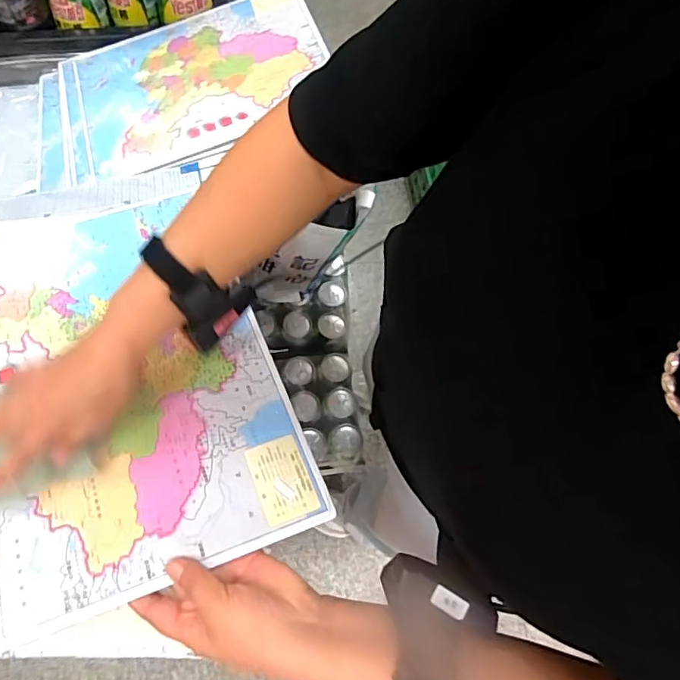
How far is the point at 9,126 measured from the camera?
0.700 m

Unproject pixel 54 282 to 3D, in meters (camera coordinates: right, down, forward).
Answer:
(-0.286, -0.057, 0.453)

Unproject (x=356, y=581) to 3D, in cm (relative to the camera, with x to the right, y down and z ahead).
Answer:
(2.0, 57.1, 122.8)

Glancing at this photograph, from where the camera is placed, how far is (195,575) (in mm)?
353

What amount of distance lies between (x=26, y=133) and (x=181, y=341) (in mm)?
534

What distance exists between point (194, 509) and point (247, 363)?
134 mm

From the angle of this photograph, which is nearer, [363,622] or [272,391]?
[363,622]

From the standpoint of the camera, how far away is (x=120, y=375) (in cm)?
36.7

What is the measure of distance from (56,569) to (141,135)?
559 mm

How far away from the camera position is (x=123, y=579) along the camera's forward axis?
35.6 centimetres

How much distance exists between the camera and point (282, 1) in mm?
725

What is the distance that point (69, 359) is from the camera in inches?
14.07

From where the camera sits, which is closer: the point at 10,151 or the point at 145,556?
the point at 145,556

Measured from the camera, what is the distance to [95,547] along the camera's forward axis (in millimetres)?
362

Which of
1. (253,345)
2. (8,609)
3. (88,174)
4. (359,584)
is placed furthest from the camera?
(359,584)

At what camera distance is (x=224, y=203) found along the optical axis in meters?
0.348

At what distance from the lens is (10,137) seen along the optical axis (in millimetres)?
693

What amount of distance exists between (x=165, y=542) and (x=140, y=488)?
47mm

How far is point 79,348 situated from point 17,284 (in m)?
0.159

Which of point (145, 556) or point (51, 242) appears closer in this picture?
point (145, 556)

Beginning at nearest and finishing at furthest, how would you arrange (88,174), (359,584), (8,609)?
(8,609) → (88,174) → (359,584)

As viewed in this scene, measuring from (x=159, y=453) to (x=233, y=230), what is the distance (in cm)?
19.6

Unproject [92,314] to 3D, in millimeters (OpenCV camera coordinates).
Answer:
(-241, -24, 447)
